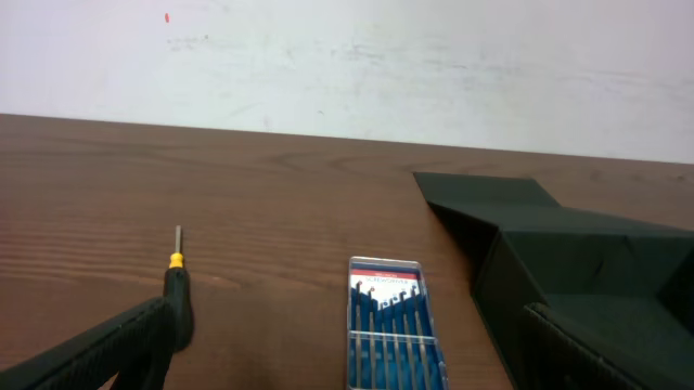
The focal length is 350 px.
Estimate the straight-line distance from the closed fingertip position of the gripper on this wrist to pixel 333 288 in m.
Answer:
0.234

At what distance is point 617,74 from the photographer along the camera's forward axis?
587 mm

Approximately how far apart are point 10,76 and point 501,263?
718mm

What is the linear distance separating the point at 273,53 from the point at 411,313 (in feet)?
1.393

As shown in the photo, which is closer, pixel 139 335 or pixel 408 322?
pixel 139 335

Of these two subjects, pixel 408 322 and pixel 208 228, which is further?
pixel 208 228

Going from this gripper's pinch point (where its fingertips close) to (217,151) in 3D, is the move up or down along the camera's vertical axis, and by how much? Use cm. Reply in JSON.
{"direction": "up", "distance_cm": 10.0}

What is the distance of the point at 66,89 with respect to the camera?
1.769 feet

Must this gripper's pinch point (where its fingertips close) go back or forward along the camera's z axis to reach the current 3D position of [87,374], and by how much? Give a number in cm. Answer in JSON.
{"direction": "back", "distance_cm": 3.1}

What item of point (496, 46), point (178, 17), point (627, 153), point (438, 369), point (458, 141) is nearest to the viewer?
point (438, 369)

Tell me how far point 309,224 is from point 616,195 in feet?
1.588

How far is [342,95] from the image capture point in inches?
22.49

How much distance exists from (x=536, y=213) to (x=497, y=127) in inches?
11.35

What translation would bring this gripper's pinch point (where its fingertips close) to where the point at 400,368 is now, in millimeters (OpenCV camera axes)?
(37, 91, 157)

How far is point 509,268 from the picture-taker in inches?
11.15

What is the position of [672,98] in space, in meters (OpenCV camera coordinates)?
(0.573, -0.173, 0.619)

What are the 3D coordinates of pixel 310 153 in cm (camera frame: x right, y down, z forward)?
(-6.2, -6.6, 55.2)

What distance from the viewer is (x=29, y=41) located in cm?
50.3

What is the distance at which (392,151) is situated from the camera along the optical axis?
0.593 metres

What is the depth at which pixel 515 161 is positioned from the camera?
608 millimetres

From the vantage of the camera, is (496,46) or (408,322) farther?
(496,46)

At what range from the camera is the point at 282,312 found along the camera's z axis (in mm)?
295

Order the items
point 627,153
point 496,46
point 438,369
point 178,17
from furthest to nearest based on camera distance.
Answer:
1. point 627,153
2. point 496,46
3. point 178,17
4. point 438,369

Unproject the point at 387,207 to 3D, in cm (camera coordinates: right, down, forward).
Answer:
(4.7, 1.5, 44.7)

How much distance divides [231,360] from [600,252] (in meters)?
0.327

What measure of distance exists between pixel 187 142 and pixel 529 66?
0.558 m

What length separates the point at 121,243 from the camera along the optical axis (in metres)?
0.342
